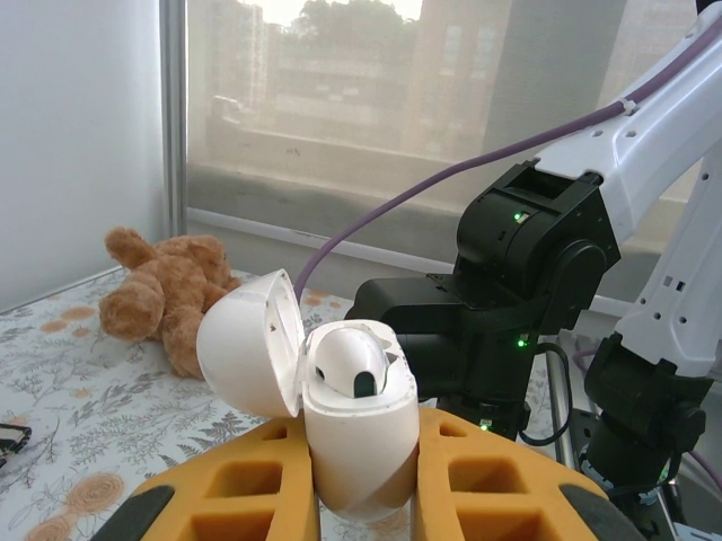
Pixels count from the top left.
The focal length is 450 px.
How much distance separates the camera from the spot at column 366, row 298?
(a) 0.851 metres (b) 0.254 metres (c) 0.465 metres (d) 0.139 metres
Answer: (b)
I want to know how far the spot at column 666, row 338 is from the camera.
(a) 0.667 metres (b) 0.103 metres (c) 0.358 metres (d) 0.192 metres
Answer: (c)
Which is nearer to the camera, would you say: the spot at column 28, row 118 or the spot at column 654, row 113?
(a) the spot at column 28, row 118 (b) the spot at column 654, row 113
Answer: (b)
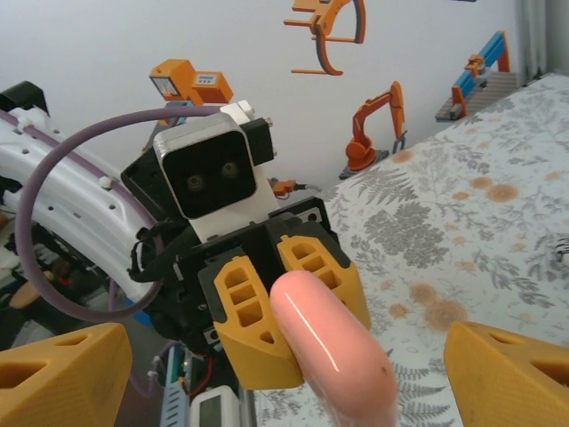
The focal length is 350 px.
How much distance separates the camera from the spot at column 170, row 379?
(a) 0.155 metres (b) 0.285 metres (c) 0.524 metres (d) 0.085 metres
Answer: (c)
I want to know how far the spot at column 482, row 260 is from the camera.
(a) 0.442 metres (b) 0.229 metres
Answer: (a)
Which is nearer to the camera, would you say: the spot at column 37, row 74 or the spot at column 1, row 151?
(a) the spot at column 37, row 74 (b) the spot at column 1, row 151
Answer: (b)
